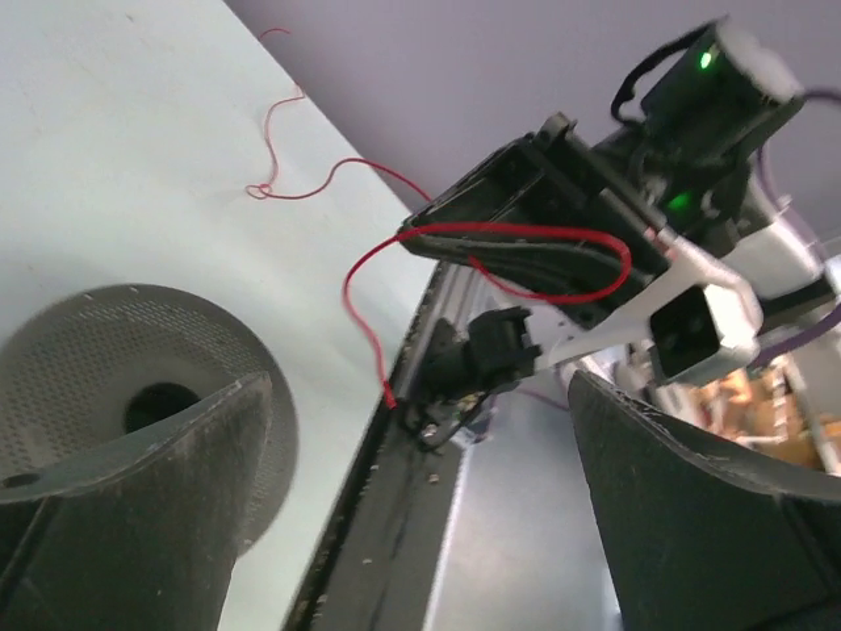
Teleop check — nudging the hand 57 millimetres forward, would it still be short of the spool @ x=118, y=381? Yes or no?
Yes.
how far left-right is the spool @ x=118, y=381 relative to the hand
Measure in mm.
191 millimetres left.
